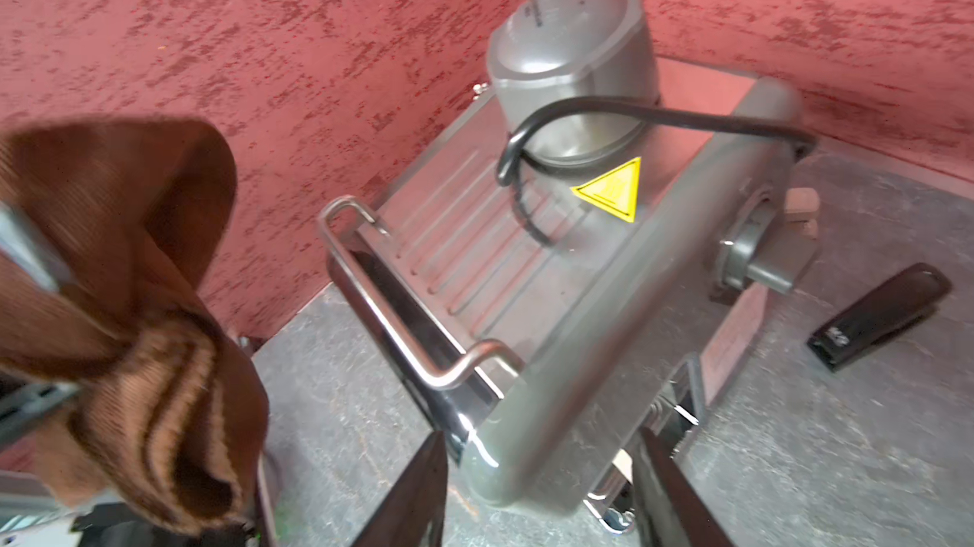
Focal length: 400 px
[request] Please state the horizontal and vertical adjustment that aligns the gripper's axis with the yellow sticker. Give it in cm. Round it. Positive means right and up.
[reply] [3, 3]
[request] sideways and vertical correction to aim the gripper at the brown cloth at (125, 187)? Give it in cm. Round it. Count right and up as positive.
[reply] [-15, 4]
